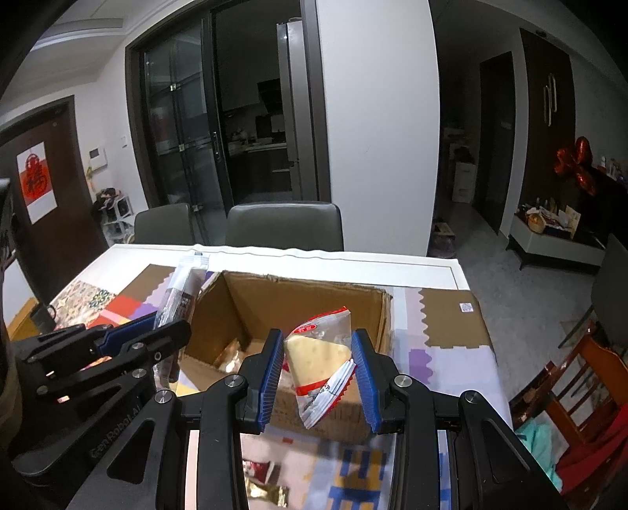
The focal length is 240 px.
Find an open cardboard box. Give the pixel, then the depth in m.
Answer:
(377, 314), 0.295 m

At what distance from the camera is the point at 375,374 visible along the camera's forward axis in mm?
81

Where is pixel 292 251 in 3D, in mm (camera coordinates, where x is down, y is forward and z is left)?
(-52, 665, 70)

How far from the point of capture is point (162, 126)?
4.363 ft

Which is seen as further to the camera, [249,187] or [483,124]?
[249,187]

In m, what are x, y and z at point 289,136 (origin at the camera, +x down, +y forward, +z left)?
(-0.875, 1.406, 0.186)

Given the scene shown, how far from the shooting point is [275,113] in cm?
306.0

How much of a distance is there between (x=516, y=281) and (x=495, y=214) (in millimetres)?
1077

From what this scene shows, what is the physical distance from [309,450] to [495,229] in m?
2.912

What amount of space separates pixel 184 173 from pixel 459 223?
2.773m

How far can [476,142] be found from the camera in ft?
7.992

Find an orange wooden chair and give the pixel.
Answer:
(581,385)

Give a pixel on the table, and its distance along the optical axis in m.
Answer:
(275, 259), 0.639 m

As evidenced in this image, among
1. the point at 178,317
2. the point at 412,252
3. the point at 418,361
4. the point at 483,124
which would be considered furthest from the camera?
the point at 483,124

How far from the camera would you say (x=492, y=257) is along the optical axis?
180.2 centimetres

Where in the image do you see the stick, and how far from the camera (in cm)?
(181, 294), 14.3 cm

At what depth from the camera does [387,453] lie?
0.770 feet

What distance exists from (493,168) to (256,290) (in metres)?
3.104

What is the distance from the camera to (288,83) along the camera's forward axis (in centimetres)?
118.2

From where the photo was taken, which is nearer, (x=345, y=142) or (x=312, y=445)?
(x=312, y=445)

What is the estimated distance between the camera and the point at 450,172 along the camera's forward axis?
285.9cm
